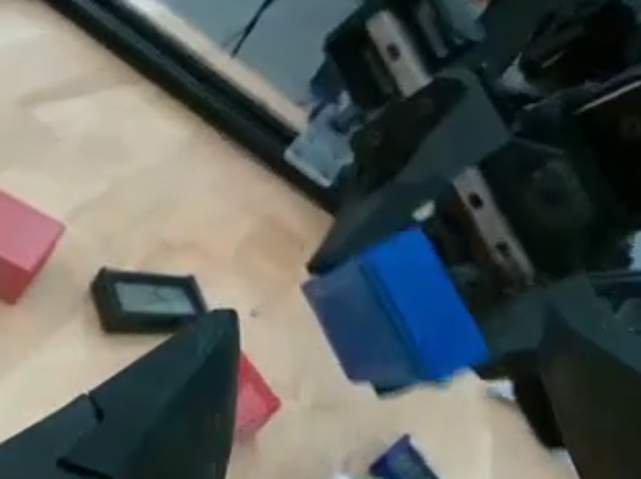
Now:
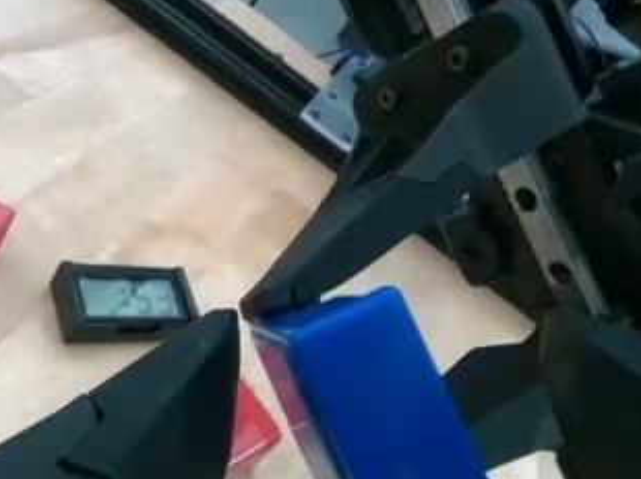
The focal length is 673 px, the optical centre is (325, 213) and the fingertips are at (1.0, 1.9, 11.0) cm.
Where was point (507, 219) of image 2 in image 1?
[462, 217]
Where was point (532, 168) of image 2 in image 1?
[477, 178]
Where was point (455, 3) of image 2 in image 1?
[418, 71]
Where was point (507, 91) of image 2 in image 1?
[458, 128]
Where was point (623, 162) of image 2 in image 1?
[538, 171]
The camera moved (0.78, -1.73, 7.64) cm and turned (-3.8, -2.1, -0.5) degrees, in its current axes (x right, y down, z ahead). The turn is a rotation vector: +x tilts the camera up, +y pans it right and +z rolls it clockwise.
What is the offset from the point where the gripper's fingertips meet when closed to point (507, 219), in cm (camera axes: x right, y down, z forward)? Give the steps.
In image 1: (462, 217)
Lens distortion: small
Corrected for the turn = (462, 217) rotated by (3.8, 2.1, 0.5) degrees = (488, 173)
Parallax in y = 173 - 219 = -46 px
Pixels from centre = 173 - 213 = -40 px
Depth = (focal length * move down - pixels from centre * move ahead) / parallax = (673 * (-1.73) - (-40) * 7.64) / (-46) = (-1164.29 - (-305.6)) / (-46) = -858.69 / (-46) = 18.7 cm
Right of the camera = (x - centre x) * depth / focal length = (507 - 325) * 18.7 / 673 = 5.1 cm
Down from the camera = (y - centre y) * depth / focal length = (219 - 213) * 18.7 / 673 = 0.2 cm
Offset = (right, down, depth) - fingertips = (5.1, 0.2, 18.7) - (1.0, 1.9, 11.0) = (4.1, -1.7, 7.7) cm
Between the fingers? no
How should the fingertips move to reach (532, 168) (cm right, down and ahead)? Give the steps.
In image 1: (477, 178)
Lens distortion: small
Corrected for the turn = (477, 178) rotated by (3.8, 2.1, 0.5) degrees = (505, 134)
Parallax in y = 134 - 168 = -34 px
Pixels from centre = 134 - 213 = -79 px
Depth = (focal length * move down - pixels from centre * move ahead) / parallax = (673 * (-1.73) - (-79) * 7.64) / (-34) = (-1164.29 - (-603.56)) / (-34) = -560.73 / (-34) = 16.5 cm
Right of the camera = (x - centre x) * depth / focal length = (532 - 325) * 16.5 / 673 = 5.1 cm
Down from the camera = (y - centre y) * depth / focal length = (168 - 213) * 16.5 / 673 = -1.1 cm
Offset = (right, down, depth) - fingertips = (5.1, -1.1, 16.5) - (1.0, 1.9, 11.0) = (4.1, -3.0, 5.5) cm
Between the fingers? no
